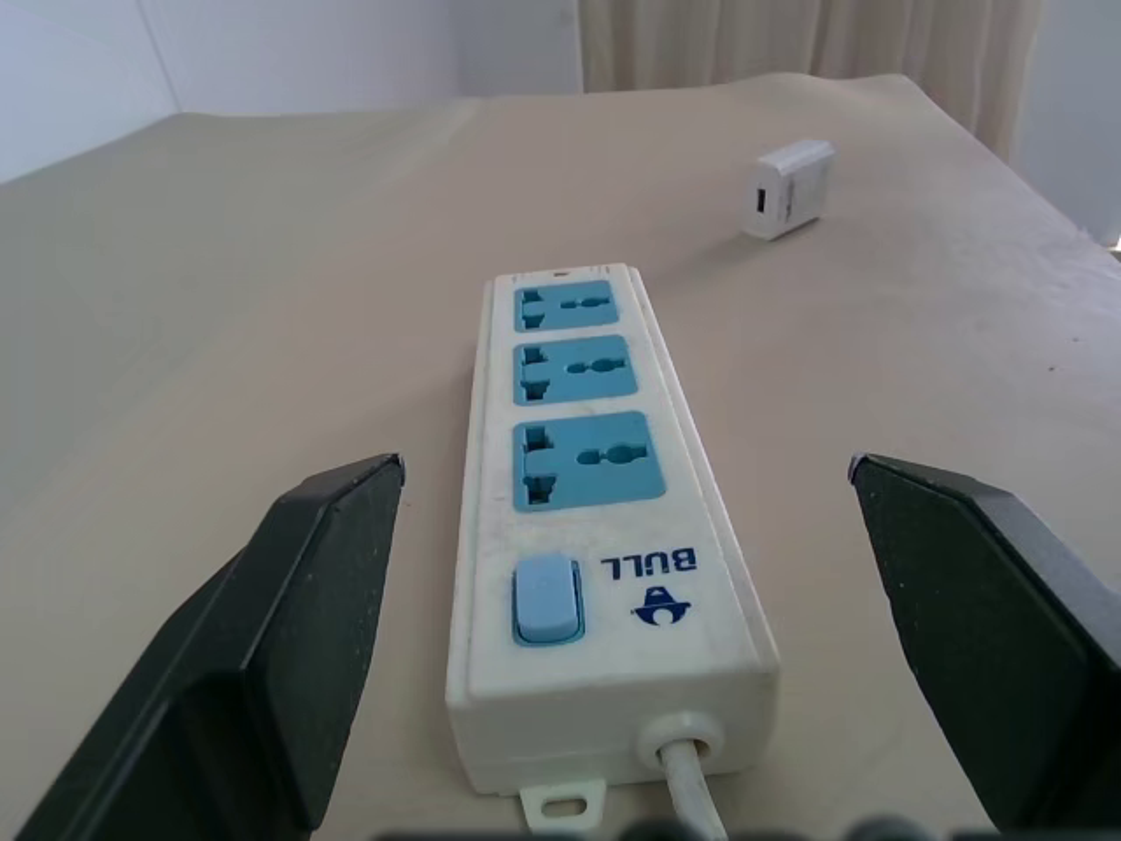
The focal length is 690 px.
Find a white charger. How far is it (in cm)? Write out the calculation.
Location: (783, 186)
Endpoints: (776, 237), (797, 143)
Size in the image = √((797 - 776)² + (237 - 143)²) = 96 px
Actual size ≈ 4.6 cm
Depth = focal length · actual size / size in the image = 690 · 4.6 / 96 = 33.1 cm
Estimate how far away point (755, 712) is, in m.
0.115
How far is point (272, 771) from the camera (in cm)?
6.4
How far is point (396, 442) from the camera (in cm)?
22.2
